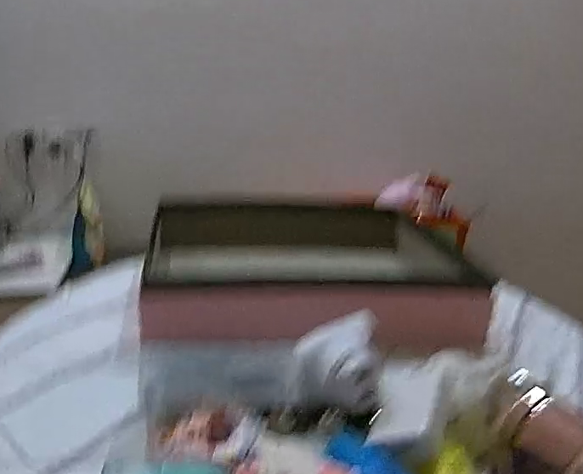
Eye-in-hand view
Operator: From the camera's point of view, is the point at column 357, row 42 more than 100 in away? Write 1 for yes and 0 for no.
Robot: 0
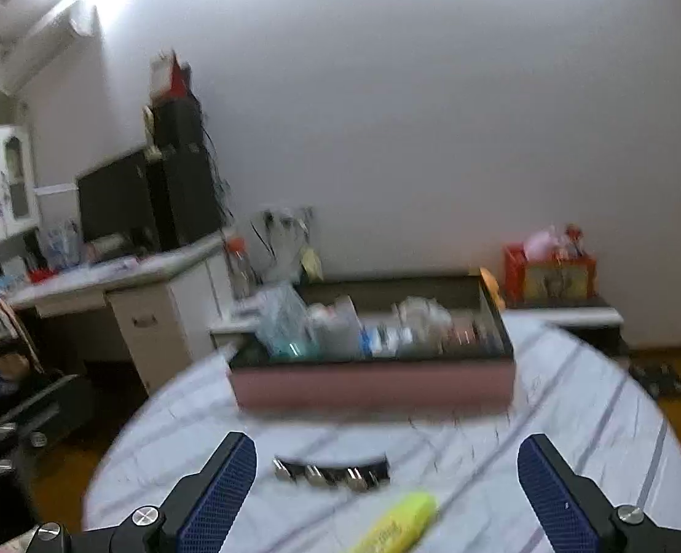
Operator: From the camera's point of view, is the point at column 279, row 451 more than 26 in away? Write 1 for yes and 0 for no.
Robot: 0
